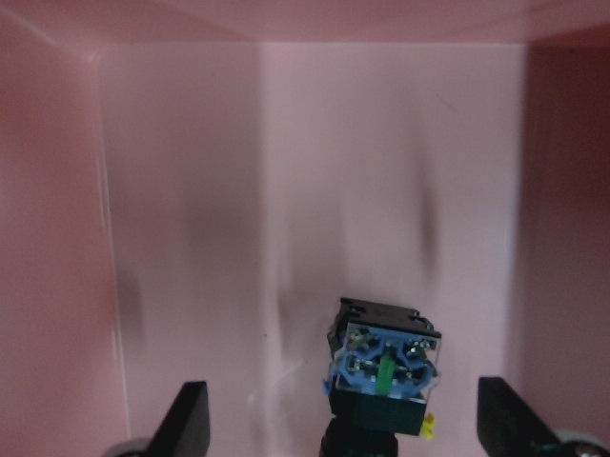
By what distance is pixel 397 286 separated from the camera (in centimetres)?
17.5

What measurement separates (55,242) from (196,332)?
0.210 feet

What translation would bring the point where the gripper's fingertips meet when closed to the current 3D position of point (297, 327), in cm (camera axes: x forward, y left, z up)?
(1.8, 1.6, 1.9)

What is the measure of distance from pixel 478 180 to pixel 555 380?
0.302 ft

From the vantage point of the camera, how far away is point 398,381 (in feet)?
0.500

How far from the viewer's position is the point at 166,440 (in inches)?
4.39

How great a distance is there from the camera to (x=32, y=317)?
0.417 feet

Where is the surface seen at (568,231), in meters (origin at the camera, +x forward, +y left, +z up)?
(0.172, -0.102, -0.001)

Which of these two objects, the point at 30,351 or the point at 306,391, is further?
the point at 306,391

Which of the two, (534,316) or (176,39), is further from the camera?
(534,316)

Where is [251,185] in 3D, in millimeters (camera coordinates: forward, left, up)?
(167, 21, 17)

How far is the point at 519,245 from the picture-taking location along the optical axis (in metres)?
0.173

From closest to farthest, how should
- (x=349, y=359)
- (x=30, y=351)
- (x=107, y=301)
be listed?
1. (x=30, y=351)
2. (x=349, y=359)
3. (x=107, y=301)

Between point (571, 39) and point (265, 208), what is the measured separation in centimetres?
12.5

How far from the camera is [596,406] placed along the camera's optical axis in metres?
0.187

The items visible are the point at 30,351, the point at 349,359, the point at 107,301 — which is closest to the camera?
the point at 30,351

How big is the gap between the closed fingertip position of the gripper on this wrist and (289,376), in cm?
2.9

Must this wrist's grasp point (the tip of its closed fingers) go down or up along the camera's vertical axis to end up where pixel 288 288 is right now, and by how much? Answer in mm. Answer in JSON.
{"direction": "up", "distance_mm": 35}

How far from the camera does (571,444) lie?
0.104 meters

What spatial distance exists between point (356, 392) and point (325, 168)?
81 millimetres

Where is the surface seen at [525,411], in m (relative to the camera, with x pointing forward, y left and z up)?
(0.120, -0.060, -0.050)

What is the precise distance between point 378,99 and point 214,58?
0.061 metres

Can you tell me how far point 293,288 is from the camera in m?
0.175

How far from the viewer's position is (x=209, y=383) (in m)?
0.182

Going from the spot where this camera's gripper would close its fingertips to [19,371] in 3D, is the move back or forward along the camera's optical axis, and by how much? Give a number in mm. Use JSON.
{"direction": "back", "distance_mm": 39}

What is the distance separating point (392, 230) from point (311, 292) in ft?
0.131
